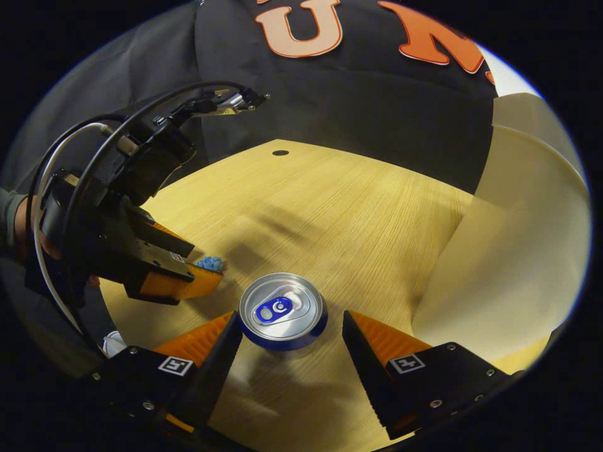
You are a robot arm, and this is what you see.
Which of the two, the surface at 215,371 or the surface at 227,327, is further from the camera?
The surface at 227,327.
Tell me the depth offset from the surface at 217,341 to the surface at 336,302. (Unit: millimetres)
Around 121 millimetres.
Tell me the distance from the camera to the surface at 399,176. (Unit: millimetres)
Around 449 millimetres.
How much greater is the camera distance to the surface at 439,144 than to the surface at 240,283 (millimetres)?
Around 173 millimetres.
